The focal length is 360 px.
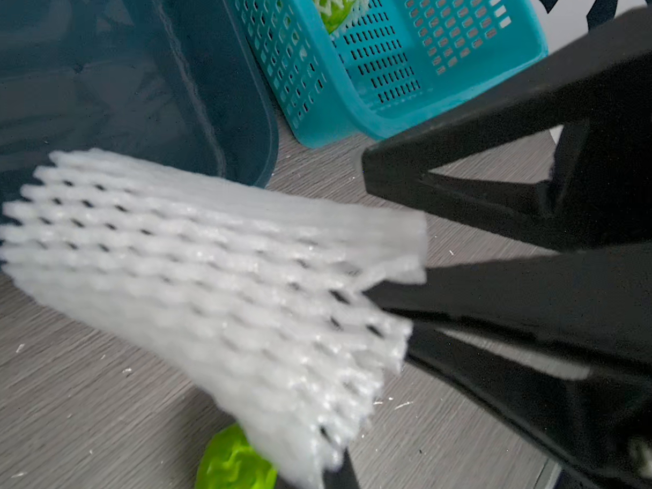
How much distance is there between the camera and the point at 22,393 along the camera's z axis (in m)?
0.176

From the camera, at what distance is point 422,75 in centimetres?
39.5

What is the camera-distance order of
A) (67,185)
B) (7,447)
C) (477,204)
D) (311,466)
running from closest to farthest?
(311,466) < (67,185) < (477,204) < (7,447)

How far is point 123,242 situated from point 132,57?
0.207m

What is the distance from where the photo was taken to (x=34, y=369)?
0.590ft

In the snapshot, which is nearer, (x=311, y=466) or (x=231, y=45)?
(x=311, y=466)

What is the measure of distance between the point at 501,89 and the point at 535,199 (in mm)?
40

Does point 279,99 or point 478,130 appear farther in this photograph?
point 279,99

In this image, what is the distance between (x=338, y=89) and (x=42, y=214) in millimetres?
141

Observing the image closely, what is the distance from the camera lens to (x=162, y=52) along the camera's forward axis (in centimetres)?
24.3

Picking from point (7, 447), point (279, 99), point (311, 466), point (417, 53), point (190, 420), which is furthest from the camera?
point (417, 53)

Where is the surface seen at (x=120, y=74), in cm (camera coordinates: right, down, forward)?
(-13.5, -10.5, 22.7)

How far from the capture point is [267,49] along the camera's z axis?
0.809ft

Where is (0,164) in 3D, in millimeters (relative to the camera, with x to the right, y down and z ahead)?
(-176, -41, 184)

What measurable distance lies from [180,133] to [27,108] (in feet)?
0.277

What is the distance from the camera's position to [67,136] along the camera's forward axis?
204mm

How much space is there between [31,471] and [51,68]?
0.208 metres

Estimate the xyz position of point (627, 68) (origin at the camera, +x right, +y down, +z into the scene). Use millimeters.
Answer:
(63, -34, 78)

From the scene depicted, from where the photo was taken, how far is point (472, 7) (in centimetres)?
35.1

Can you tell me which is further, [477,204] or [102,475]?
[102,475]

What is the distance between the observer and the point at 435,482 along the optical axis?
0.304 meters

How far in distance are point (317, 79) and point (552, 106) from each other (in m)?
0.158

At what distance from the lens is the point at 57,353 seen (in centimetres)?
18.6
